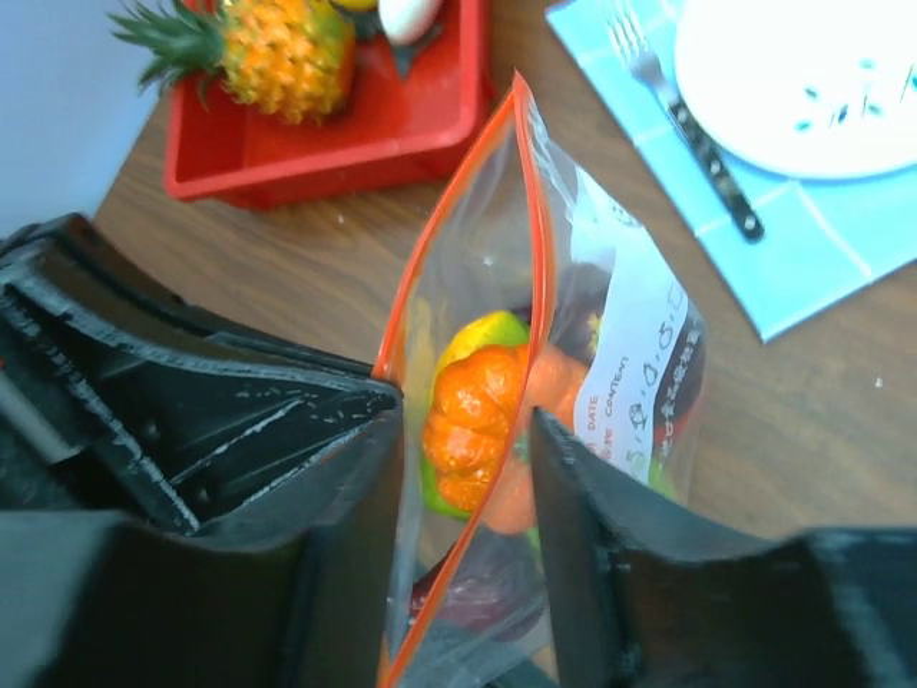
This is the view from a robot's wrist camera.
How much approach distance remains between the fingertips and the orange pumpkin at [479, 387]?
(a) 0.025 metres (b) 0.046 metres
b
